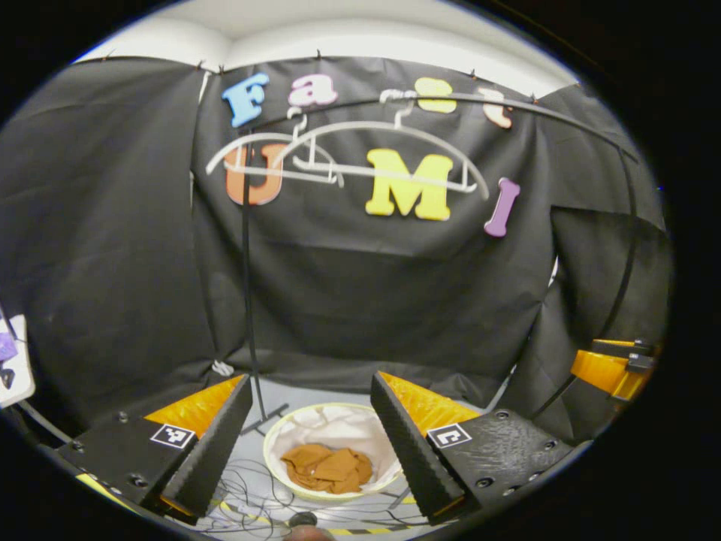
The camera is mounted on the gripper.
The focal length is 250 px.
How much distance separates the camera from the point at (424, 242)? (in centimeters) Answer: 52.1
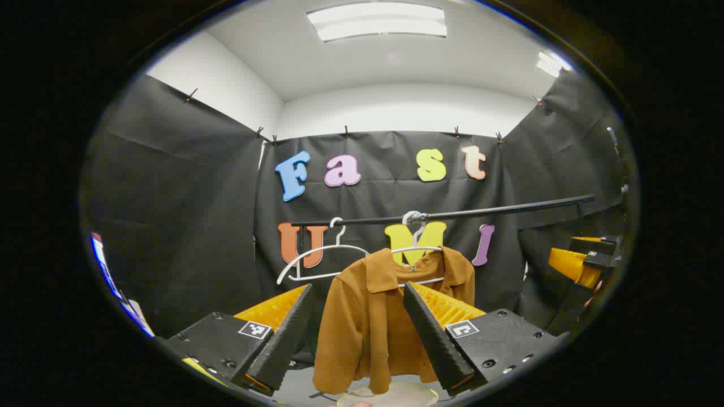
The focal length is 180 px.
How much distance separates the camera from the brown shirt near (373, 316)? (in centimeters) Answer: 31.0
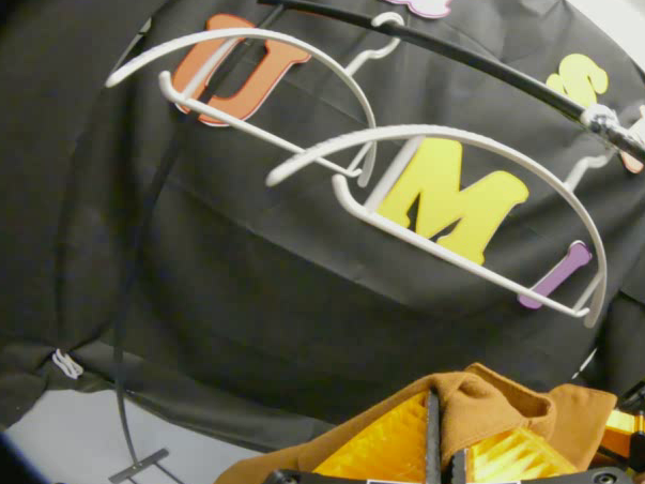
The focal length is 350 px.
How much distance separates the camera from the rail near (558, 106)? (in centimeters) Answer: 20.2
